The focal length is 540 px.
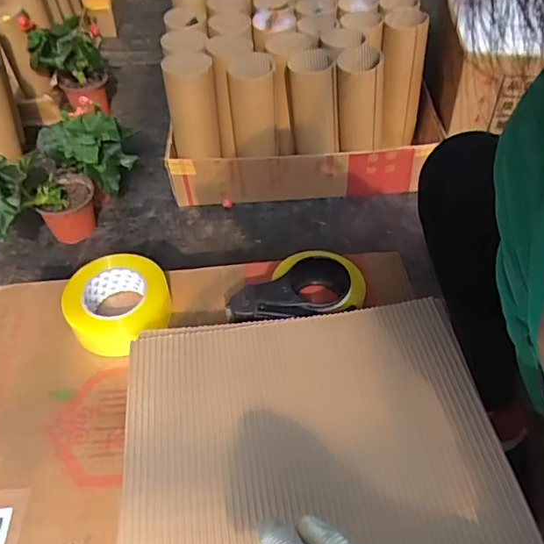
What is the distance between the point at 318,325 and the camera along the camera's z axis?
1.980ft

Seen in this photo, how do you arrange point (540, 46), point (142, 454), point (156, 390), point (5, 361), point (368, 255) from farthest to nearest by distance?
1. point (540, 46)
2. point (368, 255)
3. point (5, 361)
4. point (156, 390)
5. point (142, 454)

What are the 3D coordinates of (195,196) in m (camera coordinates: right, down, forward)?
(-0.183, -0.181, 1.292)

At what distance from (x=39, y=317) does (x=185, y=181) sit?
609 millimetres

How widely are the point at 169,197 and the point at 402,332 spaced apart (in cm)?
88.2

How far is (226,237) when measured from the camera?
3.954ft

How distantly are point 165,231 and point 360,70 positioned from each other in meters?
0.540

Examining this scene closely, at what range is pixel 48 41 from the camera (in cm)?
150.0

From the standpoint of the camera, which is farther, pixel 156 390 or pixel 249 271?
pixel 249 271

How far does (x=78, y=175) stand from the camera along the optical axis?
1221mm

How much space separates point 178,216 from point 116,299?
21.89 inches

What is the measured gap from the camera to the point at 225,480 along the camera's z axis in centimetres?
49.3

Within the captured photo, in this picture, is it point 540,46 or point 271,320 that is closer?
point 271,320

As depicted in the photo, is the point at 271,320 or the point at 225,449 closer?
the point at 225,449

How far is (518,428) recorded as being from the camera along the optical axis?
0.808 m

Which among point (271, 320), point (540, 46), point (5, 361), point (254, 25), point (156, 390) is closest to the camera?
point (156, 390)

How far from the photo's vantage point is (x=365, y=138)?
1.135 m

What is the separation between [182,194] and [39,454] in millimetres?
790

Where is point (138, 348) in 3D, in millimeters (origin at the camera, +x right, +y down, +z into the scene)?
(-147, 84, 594)

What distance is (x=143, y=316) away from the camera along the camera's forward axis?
677 mm

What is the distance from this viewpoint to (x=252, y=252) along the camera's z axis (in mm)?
1205

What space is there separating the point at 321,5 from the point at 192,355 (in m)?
0.982

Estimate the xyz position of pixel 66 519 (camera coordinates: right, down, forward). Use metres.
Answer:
(-0.209, 0.252, 0.549)
